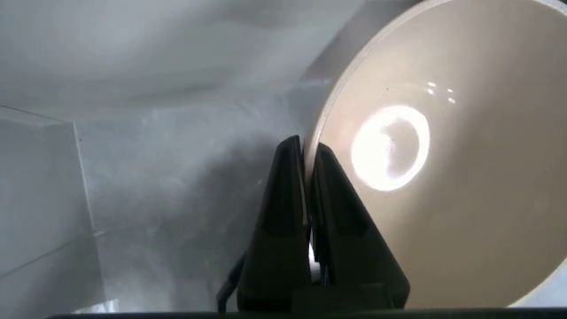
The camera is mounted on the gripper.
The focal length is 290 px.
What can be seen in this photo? A black gripper, a smooth beige dish-like object with a curved rim, a grey tiled floor and a pale surface along the top left.
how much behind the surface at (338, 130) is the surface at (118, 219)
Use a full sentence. With the surface at (338, 130) set to zero depth, the surface at (118, 219) sits at 42cm.
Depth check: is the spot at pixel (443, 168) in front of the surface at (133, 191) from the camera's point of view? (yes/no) yes
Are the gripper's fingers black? Yes, they are black
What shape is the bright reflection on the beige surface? A ring
